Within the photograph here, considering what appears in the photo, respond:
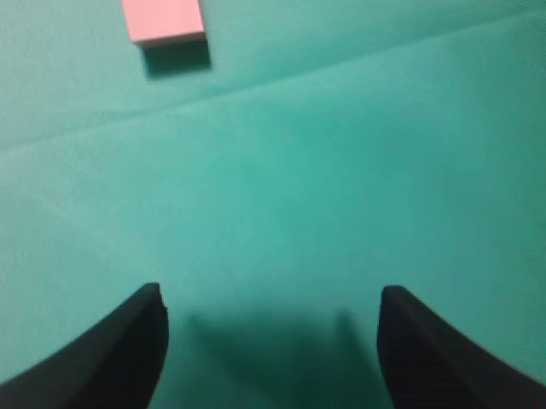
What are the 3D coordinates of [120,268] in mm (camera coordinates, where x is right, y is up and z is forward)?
(-75, -39, 205)

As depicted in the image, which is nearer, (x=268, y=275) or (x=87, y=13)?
(x=87, y=13)

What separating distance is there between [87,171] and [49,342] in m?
0.092

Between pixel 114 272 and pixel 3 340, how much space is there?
0.222 ft

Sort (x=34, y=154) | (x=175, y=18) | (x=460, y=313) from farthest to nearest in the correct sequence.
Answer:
1. (x=460, y=313)
2. (x=34, y=154)
3. (x=175, y=18)

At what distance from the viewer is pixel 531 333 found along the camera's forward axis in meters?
0.233

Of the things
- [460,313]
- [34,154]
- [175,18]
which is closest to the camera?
[175,18]

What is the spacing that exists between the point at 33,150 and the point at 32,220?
0.033 meters

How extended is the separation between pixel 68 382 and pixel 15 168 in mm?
152

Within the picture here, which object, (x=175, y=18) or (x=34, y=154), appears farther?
(x=34, y=154)

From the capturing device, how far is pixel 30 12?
0.173m

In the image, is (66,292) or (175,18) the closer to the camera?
(175,18)

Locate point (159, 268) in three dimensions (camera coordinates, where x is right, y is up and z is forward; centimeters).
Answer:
(-5.7, -4.0, 20.8)

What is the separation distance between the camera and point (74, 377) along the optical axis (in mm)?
72

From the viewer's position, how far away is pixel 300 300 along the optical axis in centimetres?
21.7

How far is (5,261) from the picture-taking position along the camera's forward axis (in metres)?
0.200

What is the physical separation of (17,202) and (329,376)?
0.179 metres

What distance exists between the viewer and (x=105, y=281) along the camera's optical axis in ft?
0.677

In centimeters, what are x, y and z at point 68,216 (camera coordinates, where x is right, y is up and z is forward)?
(-9.7, -1.3, 19.7)

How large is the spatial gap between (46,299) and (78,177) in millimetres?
65

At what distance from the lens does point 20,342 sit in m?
0.212

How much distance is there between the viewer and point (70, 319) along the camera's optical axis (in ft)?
0.691

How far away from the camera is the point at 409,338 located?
0.087 meters
